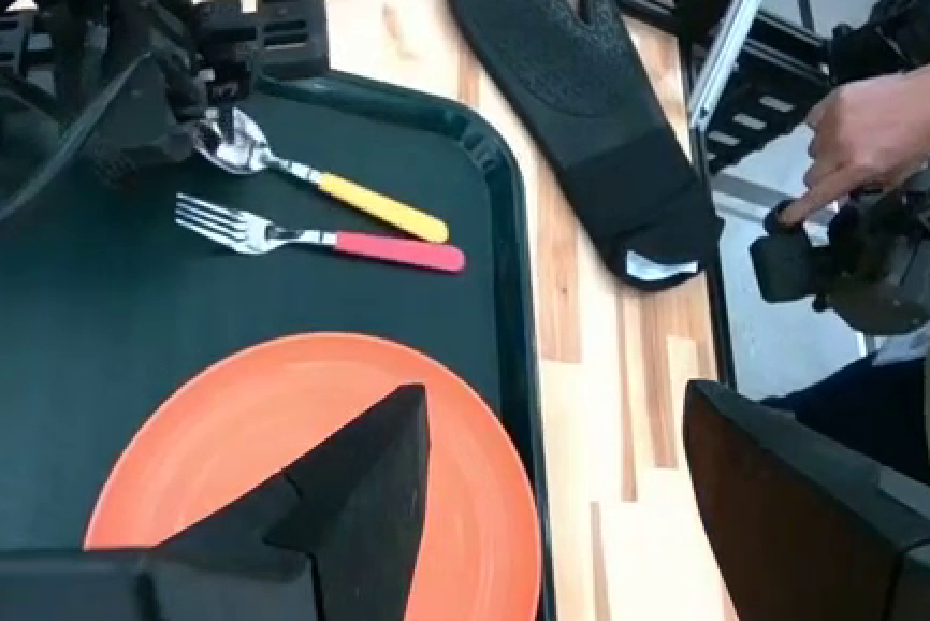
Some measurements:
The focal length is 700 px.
range to the tray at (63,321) from gripper tips: 0.371 meters
lateral correction for the orange-yellow handle: left
jaw tips to the orange-yellow handle forward along the gripper's axis: 0.388 meters
